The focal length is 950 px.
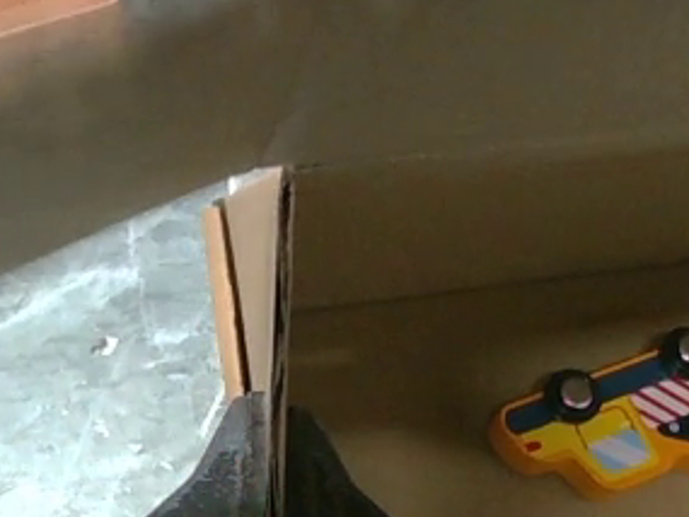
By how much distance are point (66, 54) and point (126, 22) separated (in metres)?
0.054

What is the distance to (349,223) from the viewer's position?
26.1 centimetres

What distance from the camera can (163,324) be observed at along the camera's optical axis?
30.3cm

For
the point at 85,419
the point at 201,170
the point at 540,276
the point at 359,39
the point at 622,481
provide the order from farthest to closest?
the point at 359,39
the point at 201,170
the point at 540,276
the point at 85,419
the point at 622,481

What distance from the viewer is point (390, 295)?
303 mm

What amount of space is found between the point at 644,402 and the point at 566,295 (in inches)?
1.93

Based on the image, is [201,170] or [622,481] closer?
[622,481]

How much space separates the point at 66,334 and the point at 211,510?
217mm

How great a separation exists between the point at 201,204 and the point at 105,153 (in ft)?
0.141

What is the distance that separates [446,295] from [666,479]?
86 mm

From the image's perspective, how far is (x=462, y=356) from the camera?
29.8 centimetres

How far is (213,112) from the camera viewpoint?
35.7 cm

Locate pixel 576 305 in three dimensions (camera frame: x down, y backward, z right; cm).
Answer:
(1.6, -30.9, 7.4)

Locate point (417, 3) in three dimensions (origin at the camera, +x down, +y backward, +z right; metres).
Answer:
(-0.104, -0.396, 0.029)

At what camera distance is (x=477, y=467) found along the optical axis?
27.8cm

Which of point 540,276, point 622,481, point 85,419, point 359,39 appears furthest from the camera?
point 359,39

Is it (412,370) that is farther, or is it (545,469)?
(412,370)

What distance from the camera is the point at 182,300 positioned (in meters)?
0.309

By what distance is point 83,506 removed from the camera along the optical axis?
0.876 ft

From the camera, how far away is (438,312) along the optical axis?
0.999ft

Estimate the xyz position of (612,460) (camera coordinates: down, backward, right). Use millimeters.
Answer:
(56, -264, 74)

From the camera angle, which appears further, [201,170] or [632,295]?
[201,170]

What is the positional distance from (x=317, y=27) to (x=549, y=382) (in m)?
0.183
